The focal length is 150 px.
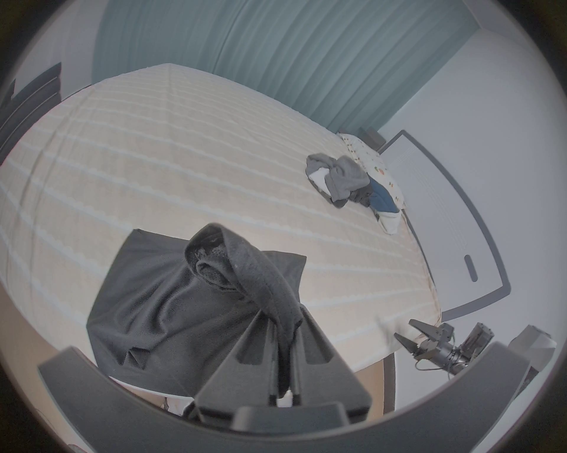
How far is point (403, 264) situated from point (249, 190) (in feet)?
2.296

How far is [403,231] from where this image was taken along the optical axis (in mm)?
769

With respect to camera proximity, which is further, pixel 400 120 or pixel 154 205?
pixel 400 120

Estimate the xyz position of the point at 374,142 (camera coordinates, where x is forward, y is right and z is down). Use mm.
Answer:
(1268, 911, -841)

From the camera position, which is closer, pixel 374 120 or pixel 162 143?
pixel 162 143

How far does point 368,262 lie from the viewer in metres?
0.427

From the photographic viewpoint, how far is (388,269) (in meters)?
0.469

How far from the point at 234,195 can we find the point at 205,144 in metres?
0.178

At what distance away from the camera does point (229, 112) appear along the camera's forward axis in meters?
0.495

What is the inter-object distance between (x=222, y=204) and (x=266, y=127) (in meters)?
0.462

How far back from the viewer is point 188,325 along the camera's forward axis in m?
0.152

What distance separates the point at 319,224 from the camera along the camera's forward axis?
39.7cm

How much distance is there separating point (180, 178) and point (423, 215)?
50.50 inches

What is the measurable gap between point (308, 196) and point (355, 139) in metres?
1.043

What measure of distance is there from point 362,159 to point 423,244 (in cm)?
69.9

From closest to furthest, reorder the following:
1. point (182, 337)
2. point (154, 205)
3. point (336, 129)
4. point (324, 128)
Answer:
point (182, 337) < point (154, 205) < point (324, 128) < point (336, 129)

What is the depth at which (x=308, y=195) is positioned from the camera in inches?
17.21

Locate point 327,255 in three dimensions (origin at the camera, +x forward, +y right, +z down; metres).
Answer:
(0.353, 0.106, 0.068)

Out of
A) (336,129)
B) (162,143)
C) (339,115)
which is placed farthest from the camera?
(336,129)

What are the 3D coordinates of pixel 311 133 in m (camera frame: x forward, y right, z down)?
(0.807, 0.167, -0.547)

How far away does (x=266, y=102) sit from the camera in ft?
2.598

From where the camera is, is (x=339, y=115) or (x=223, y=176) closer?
(x=223, y=176)

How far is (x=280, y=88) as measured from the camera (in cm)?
106.3
